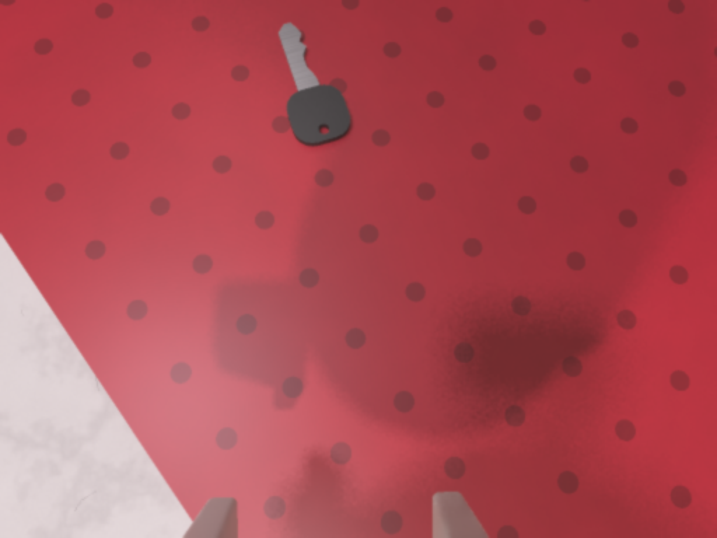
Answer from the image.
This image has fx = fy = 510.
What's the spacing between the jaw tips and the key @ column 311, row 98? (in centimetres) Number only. 14.0
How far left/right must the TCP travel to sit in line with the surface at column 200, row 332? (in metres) 0.046 to the left
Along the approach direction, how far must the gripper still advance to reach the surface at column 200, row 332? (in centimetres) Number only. 6.3
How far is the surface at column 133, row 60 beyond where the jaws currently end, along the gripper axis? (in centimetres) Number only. 8.8
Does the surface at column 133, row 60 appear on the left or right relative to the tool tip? left
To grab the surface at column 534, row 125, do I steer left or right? right
